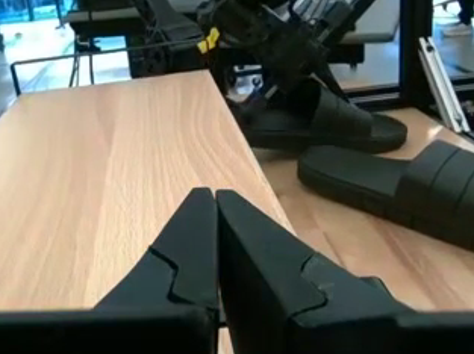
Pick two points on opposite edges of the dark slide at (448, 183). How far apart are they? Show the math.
True span ≈ 8.8 cm
Edges: (431, 237), (460, 149)
Apparent span = √((460 - 431)² + (237 - 149)²) = 93 px
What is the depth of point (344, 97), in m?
0.63
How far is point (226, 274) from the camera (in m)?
0.09
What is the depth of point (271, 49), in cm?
60.1
